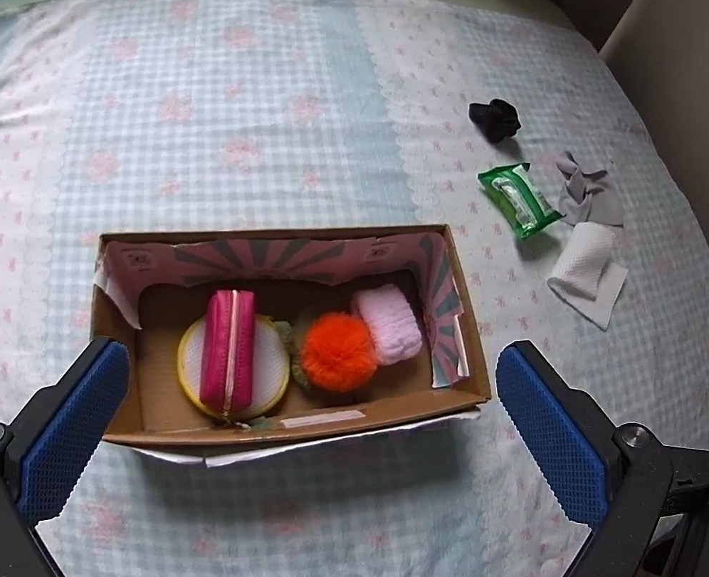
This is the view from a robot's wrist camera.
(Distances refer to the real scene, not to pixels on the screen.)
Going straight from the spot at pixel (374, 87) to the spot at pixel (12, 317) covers 54.2 centimetres.
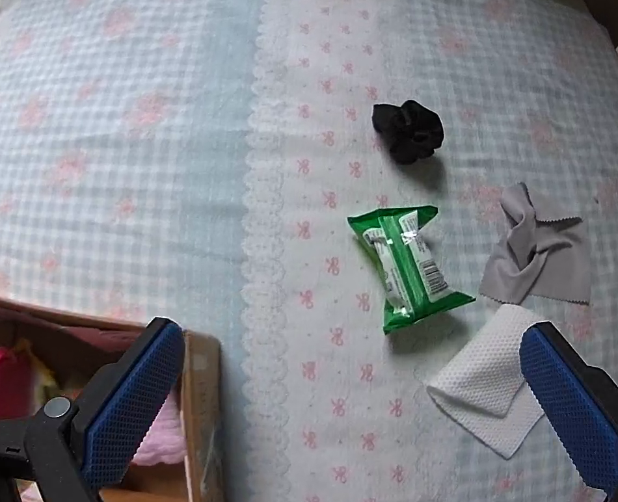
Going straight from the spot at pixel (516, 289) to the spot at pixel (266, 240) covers 22.9 centimetres.
